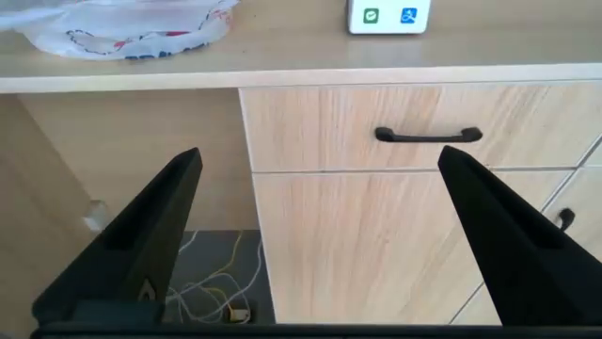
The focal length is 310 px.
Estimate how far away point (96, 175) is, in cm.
110.2
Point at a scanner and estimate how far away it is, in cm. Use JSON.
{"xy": [389, 15], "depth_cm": 37.4}
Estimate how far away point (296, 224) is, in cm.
52.4
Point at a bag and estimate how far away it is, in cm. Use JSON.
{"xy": [123, 27], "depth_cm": 33.6}
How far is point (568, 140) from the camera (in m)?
0.412
